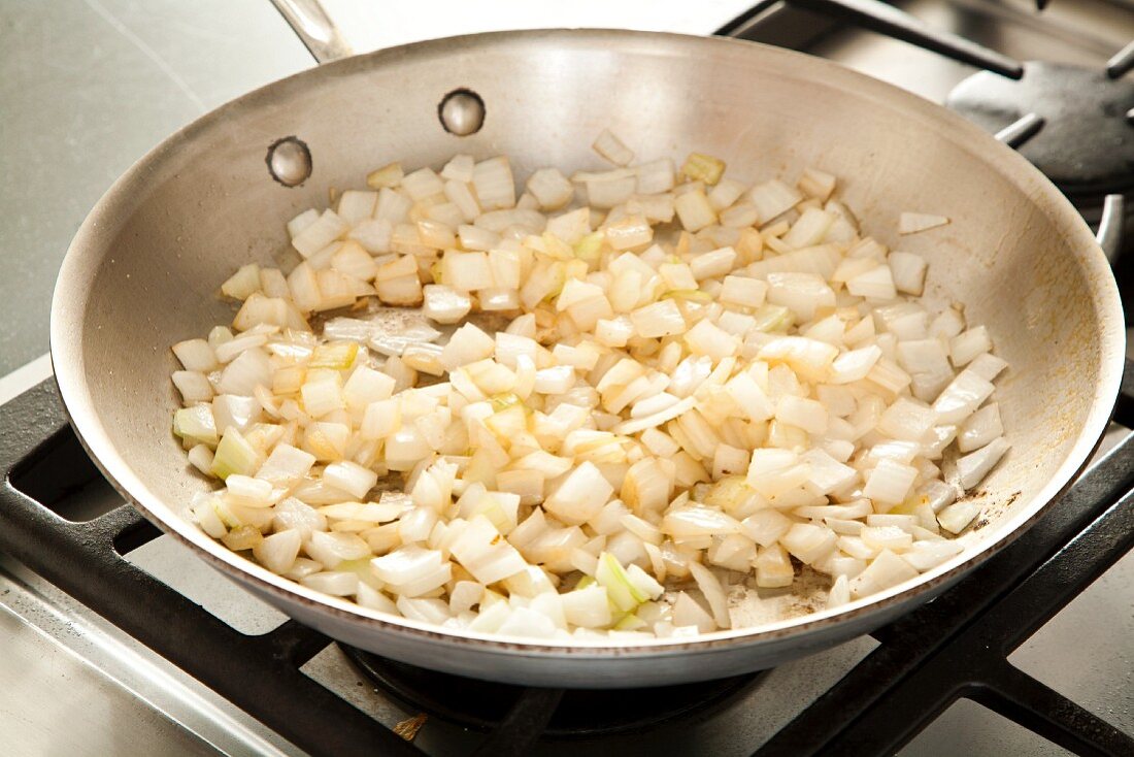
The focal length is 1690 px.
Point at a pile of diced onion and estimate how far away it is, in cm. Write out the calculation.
Location: (588, 398)
Edge pixels: (179, 409), (990, 393)
Span in pixels = √((990 − 179)² + (409 − 393)²) = 811 px
True span ≈ 22.4 cm
Distance from the camera = focal length × true span ÷ span in pixels = 1690 × 22.4 ÷ 811 = 46.7 cm
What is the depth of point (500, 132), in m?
0.546
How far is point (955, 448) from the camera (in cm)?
47.0
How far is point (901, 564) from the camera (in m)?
0.418
